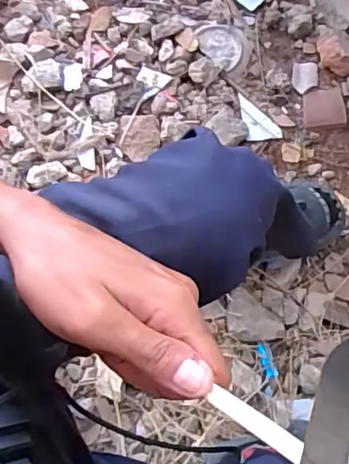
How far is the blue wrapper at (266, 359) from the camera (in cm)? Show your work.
Edge pixels: (260, 342), (272, 380)
Physical size: about 6.7 cm
Apparent size = sqrt((272 - 260)^2 + (380 - 342)^2) = 40 px
Focal length: about 560 px
Distance = focal length * physical size / apparent size = 560 * 6.7 / 40 = 93.8 cm
